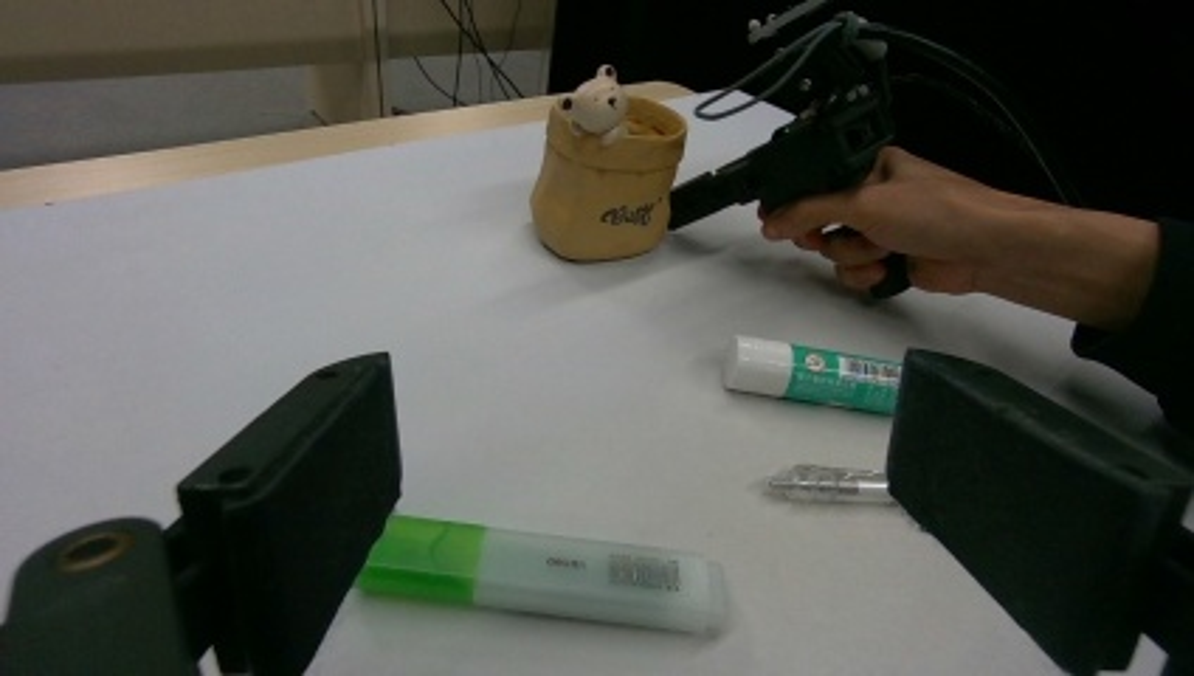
grip width for the tan fabric pouch at (606, 181): 74 millimeters
depth order the green-capped highlighter at (550, 576) vs the tan fabric pouch at (606, 181) - farther: the tan fabric pouch
the small plush toy at (598, 99) width, estimated: 29 millimeters
